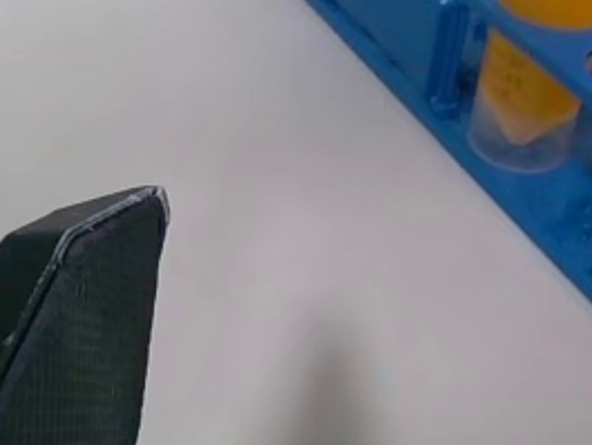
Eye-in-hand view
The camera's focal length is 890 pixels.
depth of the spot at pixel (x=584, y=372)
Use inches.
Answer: 7.1
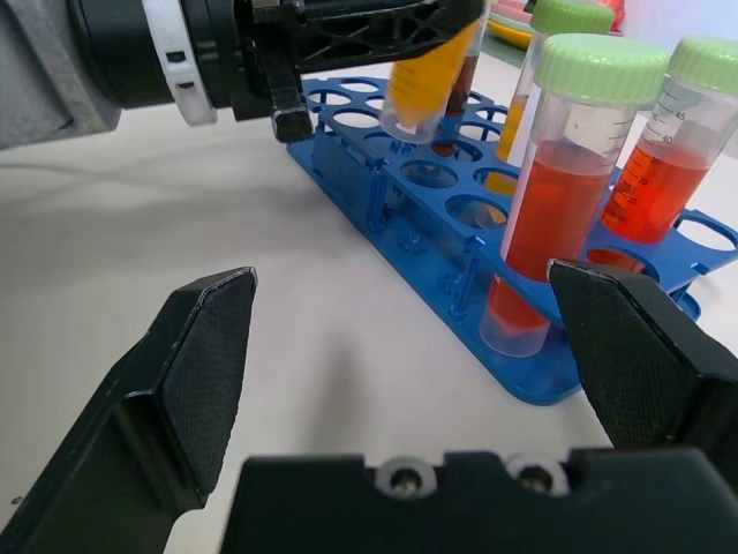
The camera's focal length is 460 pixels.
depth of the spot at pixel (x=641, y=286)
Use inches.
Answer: 3.0
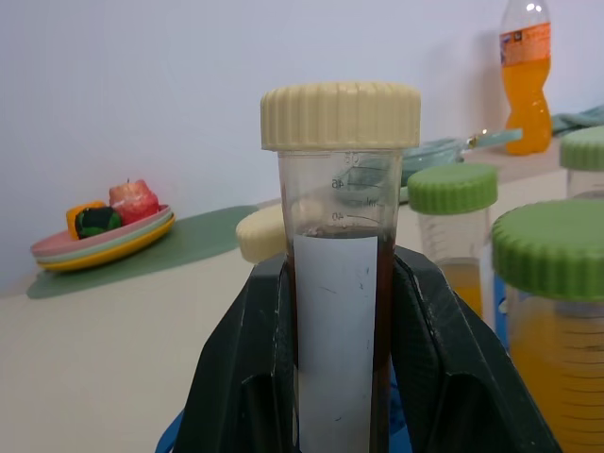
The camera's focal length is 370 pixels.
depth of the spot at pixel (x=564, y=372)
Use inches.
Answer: 3.8
